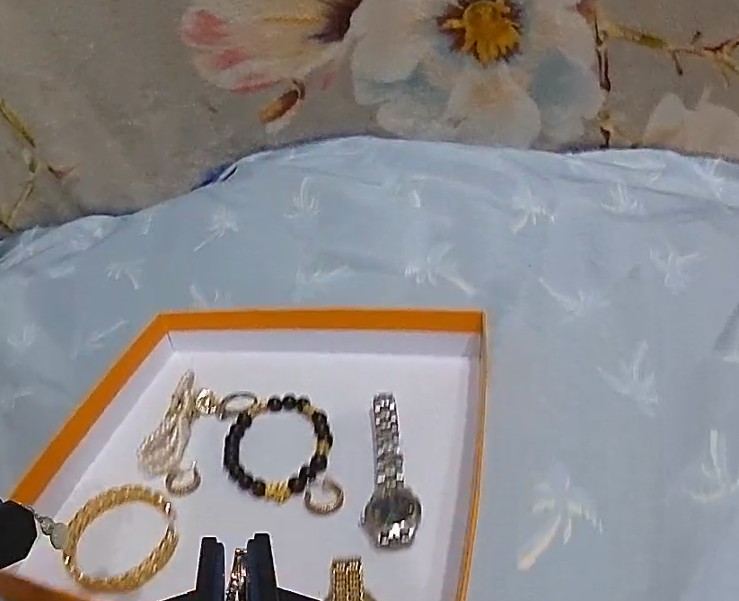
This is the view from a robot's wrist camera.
Input: what is distance between the spot at (588,83) and the spot at (451,171)
[A] 0.159 meters
[B] 0.262 meters
[C] 0.097 meters
Output: A
Input: Find out if the spot at (545,12) is farther than 0.59 meters from the camera
[A] No
[B] Yes
Output: A
Input: Any idea how far the spot at (38,369) is from the spot at (168,341)?
[A] 0.237 meters
[B] 0.114 meters
[C] 0.491 meters
Output: B
Input: Has the spot at (451,171) got more than 0.2 meters of space between it and the camera?
[A] Yes
[B] No
Output: A
Input: Estimate the true distance between the spot at (545,12) and the spot at (121,238).
[A] 0.441 meters
[B] 0.311 meters
Output: A
Input: How far from the camera would you say the spot at (38,369) is?
[A] 0.360 meters
[B] 0.133 meters
[C] 0.219 meters
Output: A
